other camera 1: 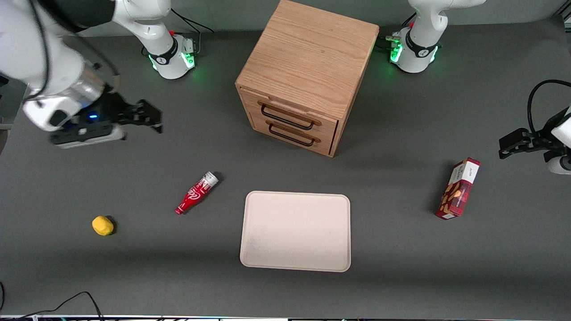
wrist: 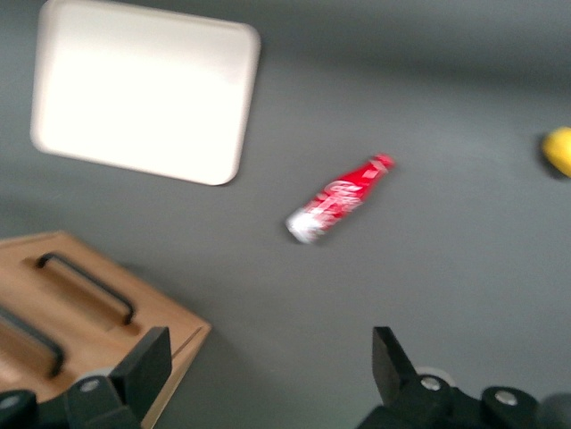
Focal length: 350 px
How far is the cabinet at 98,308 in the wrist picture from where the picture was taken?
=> Somewhere near 505mm.
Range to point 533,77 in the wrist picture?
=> Around 539mm.
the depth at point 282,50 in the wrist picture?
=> I'd say 571mm.
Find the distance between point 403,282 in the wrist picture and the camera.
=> The depth is 595mm.
